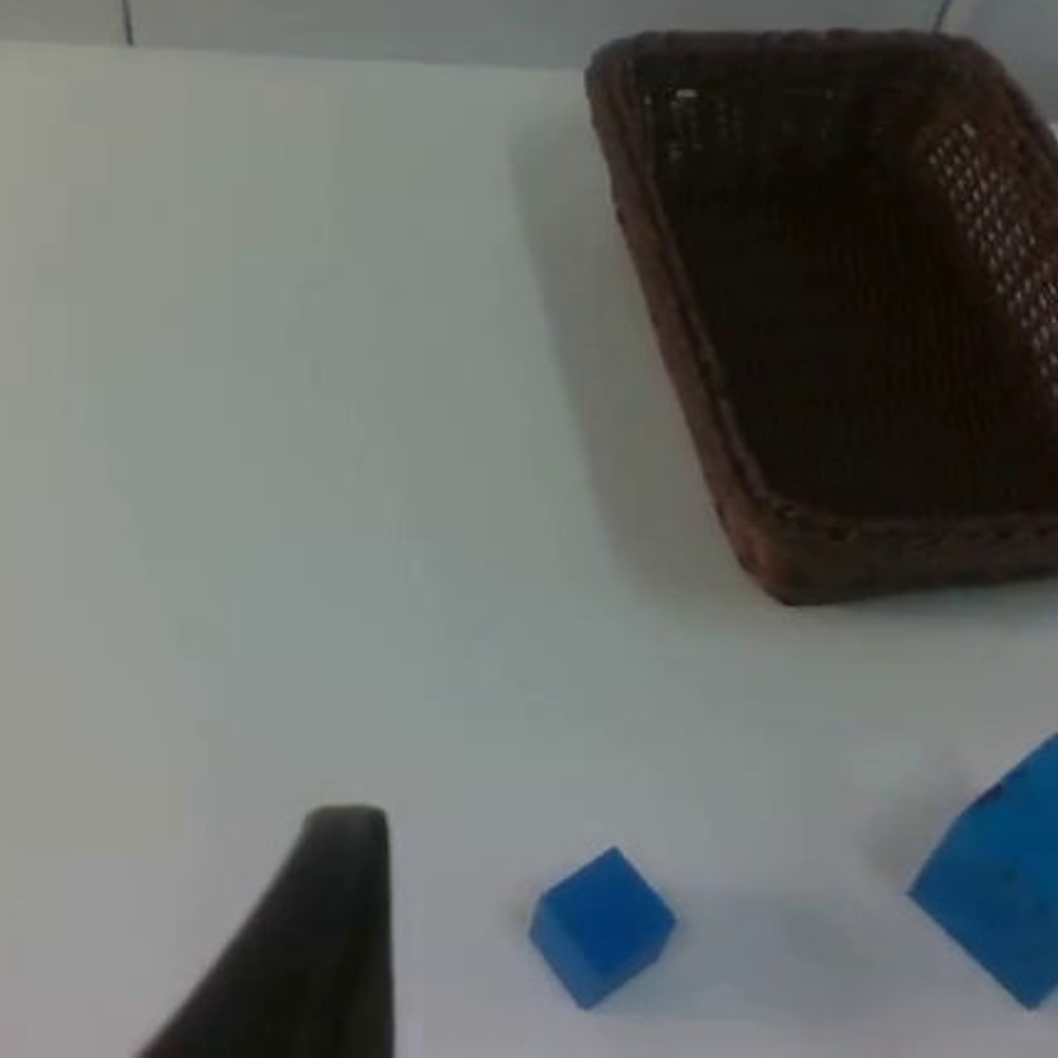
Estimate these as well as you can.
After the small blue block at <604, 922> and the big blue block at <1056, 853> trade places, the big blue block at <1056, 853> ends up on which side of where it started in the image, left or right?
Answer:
left
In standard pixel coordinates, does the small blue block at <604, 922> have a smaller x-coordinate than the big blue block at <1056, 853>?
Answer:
yes
